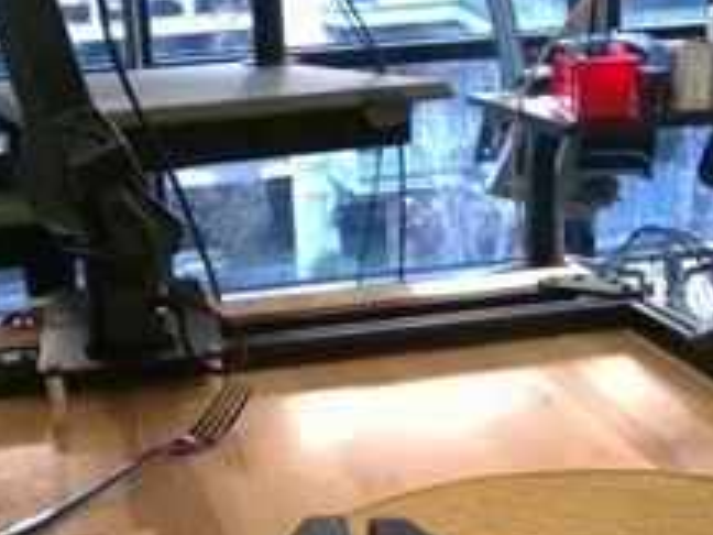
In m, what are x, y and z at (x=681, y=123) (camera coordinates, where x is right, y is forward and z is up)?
(0.693, 2.415, 0.302)

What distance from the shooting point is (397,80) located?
1.199 metres

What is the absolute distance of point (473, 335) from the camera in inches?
30.76

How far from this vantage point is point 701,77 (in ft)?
8.004

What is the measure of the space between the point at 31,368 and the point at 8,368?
0.051 ft

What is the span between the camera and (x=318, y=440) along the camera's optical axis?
621mm

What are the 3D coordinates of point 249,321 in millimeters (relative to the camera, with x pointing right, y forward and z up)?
(-79, 782, -41)

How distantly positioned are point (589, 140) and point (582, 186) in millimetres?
383

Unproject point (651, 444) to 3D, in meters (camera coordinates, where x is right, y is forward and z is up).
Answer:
(0.163, 0.603, -0.099)

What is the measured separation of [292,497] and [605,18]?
3.213m

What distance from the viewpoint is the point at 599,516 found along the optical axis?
1.705 feet

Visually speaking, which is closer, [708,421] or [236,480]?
[236,480]

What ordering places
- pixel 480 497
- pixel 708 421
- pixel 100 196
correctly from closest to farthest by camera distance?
1. pixel 480 497
2. pixel 708 421
3. pixel 100 196

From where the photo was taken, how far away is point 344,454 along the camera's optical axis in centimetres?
59.9

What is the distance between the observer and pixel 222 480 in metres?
0.569

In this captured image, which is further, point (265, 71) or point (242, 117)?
point (265, 71)

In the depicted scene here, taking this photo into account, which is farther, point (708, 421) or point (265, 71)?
point (265, 71)

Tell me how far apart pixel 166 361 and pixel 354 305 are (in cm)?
16.8

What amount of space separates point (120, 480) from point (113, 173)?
0.708 ft

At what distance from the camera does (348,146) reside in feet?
3.798

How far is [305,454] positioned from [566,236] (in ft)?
8.227

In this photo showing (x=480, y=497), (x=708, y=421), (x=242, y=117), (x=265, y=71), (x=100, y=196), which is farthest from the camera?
(x=265, y=71)

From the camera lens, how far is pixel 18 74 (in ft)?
2.168
